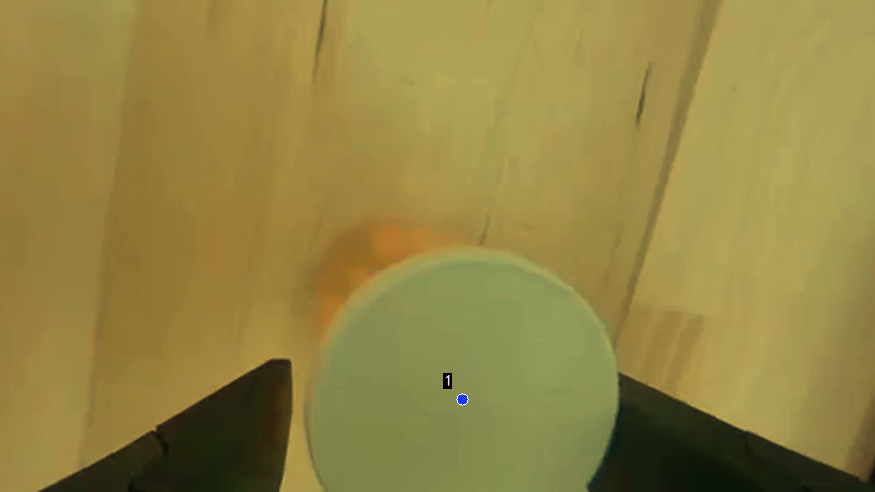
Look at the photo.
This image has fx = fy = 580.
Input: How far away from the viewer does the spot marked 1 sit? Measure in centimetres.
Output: 8.0
